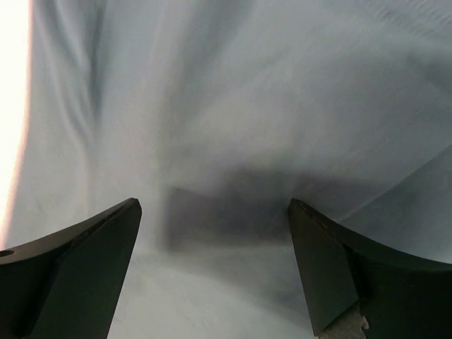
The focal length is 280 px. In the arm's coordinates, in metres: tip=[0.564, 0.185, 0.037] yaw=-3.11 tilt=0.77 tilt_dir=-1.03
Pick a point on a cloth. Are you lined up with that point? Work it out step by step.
Cloth: at (212, 111)
Where the gripper would land if it went straight down: (229, 194)
Offset right in the image ≈ -0.009 m
Offset up in the image ≈ 0.048 m
Image right, in the arm's axes = (cos(yaw), sin(yaw)) = (cos(-3.11), sin(-3.11)) = (-1.000, -0.032)
Image up, in the arm's axes = (-sin(yaw), cos(yaw)) = (0.032, -1.000)
Move = offset right × image right + offset up × image up = -0.009 × (-1.000, -0.032) + 0.048 × (0.032, -1.000) = (0.011, -0.048) m
Target = tip + move = (0.564, 0.185) + (0.011, -0.048) = (0.575, 0.137) m
Distance to move = √(0.011² + (-0.048)²) = 0.049 m
Lined up (within 0.02 m)? 0.049 ≥ 0.02, so no
